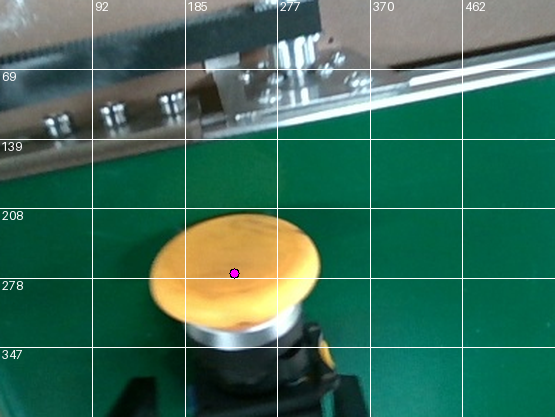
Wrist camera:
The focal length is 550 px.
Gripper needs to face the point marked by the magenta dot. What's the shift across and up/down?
It needs 0.0in to the left and 1.8in up.
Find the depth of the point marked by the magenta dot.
Roughly 5.2in from the viewpoint.
